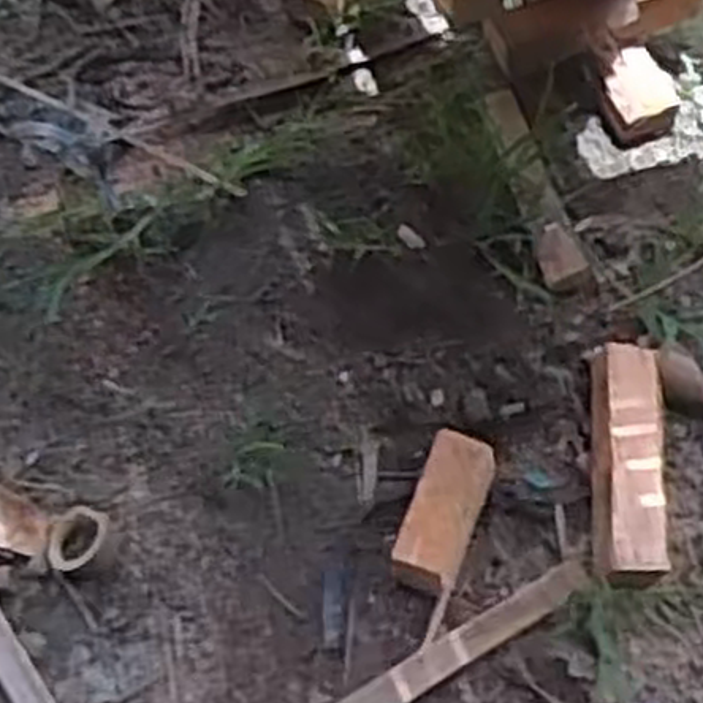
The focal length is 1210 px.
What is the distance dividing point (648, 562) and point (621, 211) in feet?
1.117

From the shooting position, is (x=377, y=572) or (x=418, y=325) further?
(x=418, y=325)

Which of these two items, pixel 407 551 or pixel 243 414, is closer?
pixel 407 551

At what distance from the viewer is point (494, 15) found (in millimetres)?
1103

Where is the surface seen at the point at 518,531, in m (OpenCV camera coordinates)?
(0.124, 0.134, 0.889)

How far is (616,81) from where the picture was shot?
3.635 feet

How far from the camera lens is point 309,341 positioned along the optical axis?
1006 millimetres

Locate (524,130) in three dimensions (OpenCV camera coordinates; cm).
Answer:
(14.8, -18.9, 103.3)

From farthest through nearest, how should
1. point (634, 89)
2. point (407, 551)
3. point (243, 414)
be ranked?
1. point (634, 89)
2. point (243, 414)
3. point (407, 551)

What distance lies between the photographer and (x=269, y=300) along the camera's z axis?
1.032 metres

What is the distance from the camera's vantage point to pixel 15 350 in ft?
3.327

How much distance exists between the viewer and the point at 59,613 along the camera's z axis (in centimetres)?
88.8

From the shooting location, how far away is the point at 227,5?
1.236 meters

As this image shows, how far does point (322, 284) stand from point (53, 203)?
0.253 m

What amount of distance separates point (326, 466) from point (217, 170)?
316 millimetres

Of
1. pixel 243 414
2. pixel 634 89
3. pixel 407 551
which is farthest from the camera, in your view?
pixel 634 89

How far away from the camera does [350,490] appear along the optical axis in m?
0.929

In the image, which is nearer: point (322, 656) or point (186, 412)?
point (322, 656)

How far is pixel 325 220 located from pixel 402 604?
34.7cm

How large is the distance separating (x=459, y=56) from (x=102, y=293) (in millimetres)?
408

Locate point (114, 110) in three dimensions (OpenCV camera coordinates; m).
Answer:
(-0.222, -0.227, 1.164)

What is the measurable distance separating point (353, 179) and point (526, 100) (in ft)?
0.647

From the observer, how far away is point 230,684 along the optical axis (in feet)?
2.784
